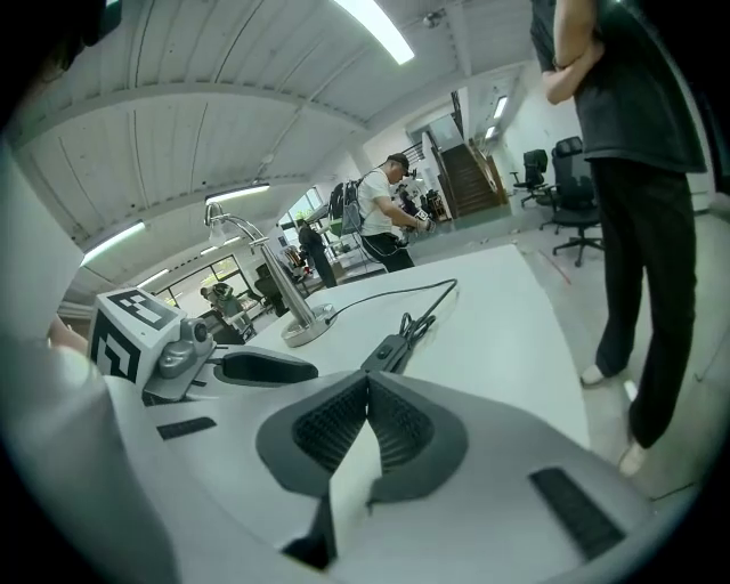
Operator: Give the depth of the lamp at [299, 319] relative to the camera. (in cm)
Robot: 38.7 cm
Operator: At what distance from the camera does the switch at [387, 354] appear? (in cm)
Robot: 16.9 cm
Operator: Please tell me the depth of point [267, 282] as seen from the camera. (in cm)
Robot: 202.7 cm
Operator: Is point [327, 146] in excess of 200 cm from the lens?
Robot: Yes
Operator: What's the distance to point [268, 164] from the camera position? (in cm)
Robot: 242.1 cm
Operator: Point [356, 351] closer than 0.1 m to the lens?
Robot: No
